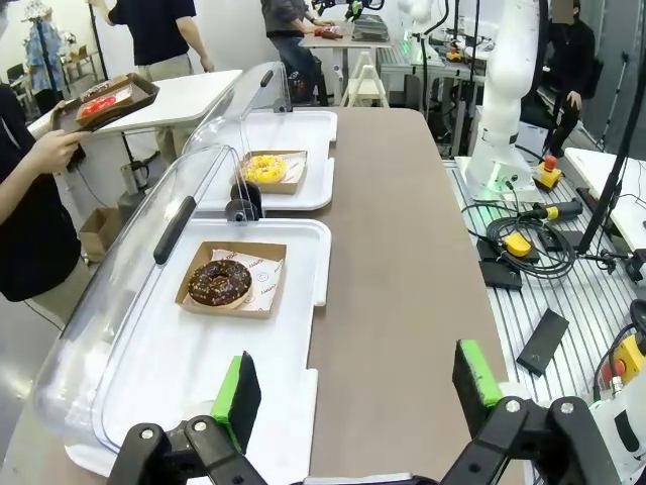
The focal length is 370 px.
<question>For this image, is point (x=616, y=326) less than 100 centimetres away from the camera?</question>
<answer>Yes.</answer>
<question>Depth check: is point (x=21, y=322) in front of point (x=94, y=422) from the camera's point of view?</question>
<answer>No.</answer>
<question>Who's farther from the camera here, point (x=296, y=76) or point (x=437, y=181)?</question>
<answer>The farther one is point (x=296, y=76).</answer>
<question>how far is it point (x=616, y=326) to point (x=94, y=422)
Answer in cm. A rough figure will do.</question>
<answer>Around 91 centimetres, point to point.</answer>
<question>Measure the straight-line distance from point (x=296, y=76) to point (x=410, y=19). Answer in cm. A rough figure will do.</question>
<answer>~91 centimetres</answer>
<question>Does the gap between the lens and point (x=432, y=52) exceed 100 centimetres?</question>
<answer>Yes.</answer>
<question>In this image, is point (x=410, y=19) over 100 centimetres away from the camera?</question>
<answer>Yes.</answer>
